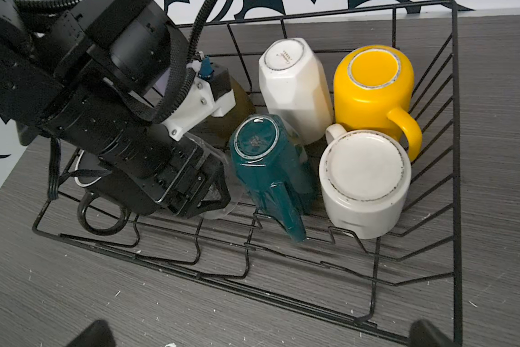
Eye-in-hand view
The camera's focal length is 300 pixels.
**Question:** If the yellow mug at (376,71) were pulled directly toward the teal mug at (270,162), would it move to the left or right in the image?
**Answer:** left

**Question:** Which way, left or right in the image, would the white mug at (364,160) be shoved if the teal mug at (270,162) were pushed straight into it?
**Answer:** right

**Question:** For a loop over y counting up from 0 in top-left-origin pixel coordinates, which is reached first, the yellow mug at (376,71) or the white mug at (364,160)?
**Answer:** the yellow mug

